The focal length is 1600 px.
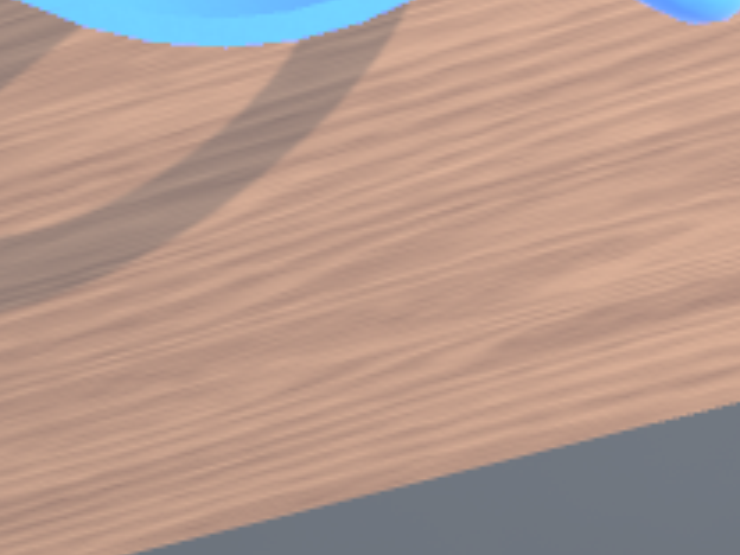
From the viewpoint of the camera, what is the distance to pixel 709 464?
0.987ft

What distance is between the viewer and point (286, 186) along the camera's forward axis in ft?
0.894

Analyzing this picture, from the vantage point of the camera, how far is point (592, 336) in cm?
28.6

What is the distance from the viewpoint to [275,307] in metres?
0.285

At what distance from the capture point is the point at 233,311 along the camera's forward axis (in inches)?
11.25
